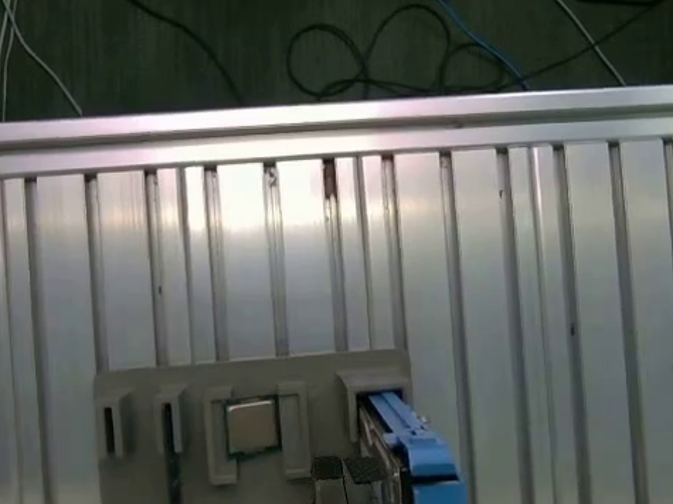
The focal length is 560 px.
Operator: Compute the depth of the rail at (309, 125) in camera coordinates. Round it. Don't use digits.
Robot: Thirty-eight centimetres
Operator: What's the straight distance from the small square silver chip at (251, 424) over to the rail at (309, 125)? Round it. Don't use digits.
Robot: Twenty centimetres
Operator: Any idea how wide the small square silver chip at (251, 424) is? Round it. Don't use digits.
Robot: Three centimetres
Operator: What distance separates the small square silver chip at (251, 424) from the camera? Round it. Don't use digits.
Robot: Thirty-six centimetres
